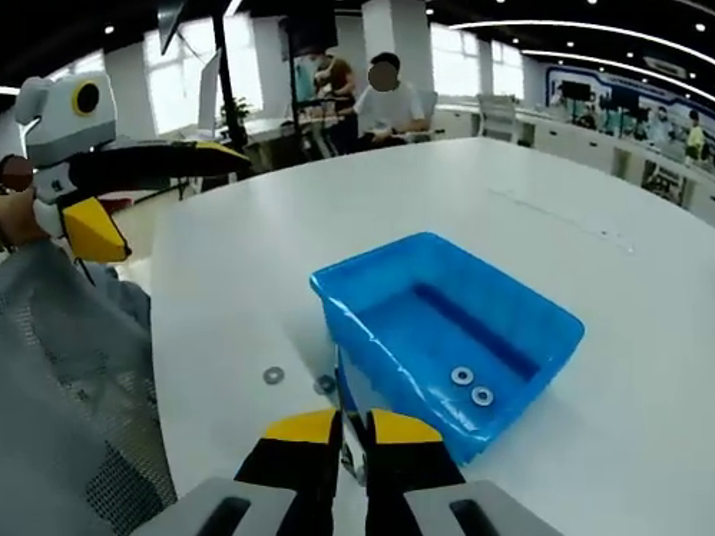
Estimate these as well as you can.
The spot at pixel (572,449) lies at roughly 13.1 cm from the camera.
The picture puts the spot at pixel (194,26) at a depth of 258.5 cm.
Between the spot at pixel (148,145) and the spot at pixel (198,363), the object deeper in the scene is the spot at pixel (198,363).
The estimated depth of the spot at pixel (426,49) from the camera is 308.4 cm.
Seen from the camera, the spot at pixel (427,303) lies at a depth of 26.2 cm.
Looking through the camera, the spot at pixel (119,407) is about 16.8 cm away.
